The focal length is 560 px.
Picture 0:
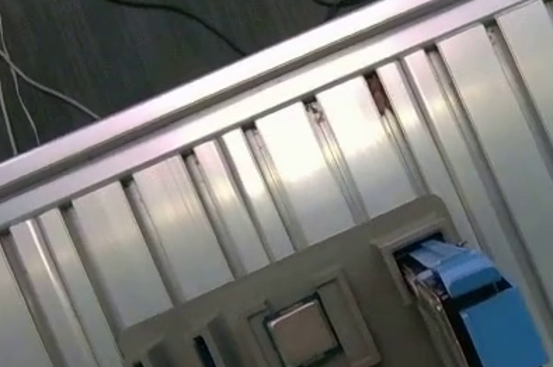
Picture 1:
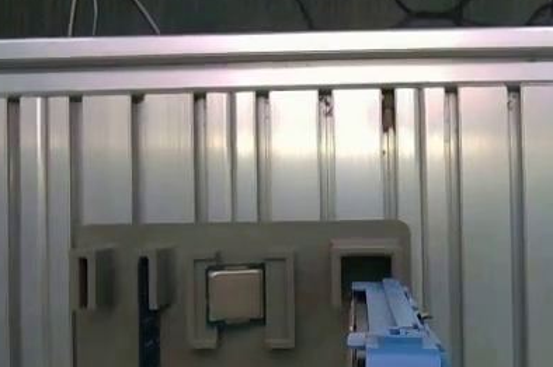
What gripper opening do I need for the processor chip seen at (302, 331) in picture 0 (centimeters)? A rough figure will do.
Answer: It's about 3 cm across.
